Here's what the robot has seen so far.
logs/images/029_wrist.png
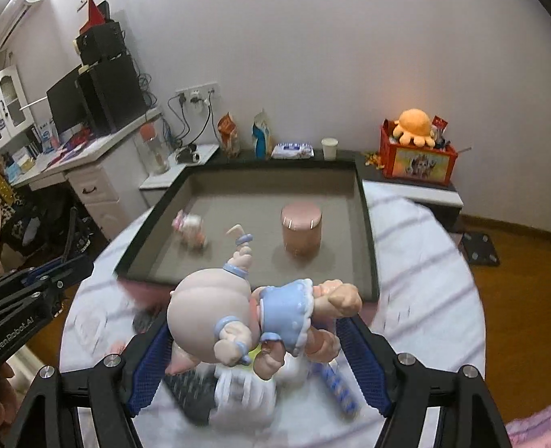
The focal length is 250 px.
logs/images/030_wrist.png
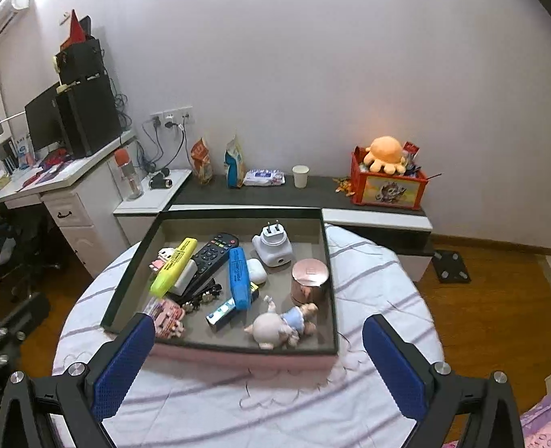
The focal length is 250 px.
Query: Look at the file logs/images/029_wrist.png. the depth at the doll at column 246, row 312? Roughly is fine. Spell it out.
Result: nine centimetres
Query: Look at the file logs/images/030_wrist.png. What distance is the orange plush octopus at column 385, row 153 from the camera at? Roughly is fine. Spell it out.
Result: ninety-five centimetres
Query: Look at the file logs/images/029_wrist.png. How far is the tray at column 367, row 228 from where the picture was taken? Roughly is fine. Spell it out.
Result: twenty-six centimetres
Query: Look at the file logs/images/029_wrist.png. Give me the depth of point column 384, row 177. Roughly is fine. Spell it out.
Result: ninety-nine centimetres
